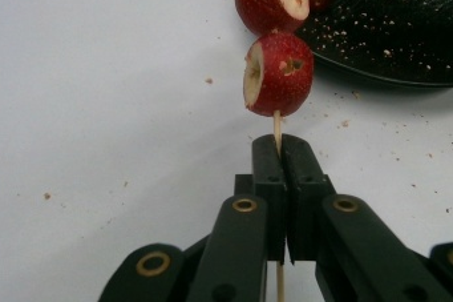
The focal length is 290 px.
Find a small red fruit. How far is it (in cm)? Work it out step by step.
Pixel: (278, 72)
Edges: (274, 112), (283, 33)
Apparent size = √((283 − 274)² + (112 − 33)²) = 80 px
Real size ≈ 2.4 cm
Depth = focal length × real size / apparent size = 290 × 2.4 / 80 = 8.7 cm
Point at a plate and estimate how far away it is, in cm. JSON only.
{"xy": [419, 35], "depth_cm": 22.8}
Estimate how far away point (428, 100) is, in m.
0.197
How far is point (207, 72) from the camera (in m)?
0.192
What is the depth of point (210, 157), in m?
0.153
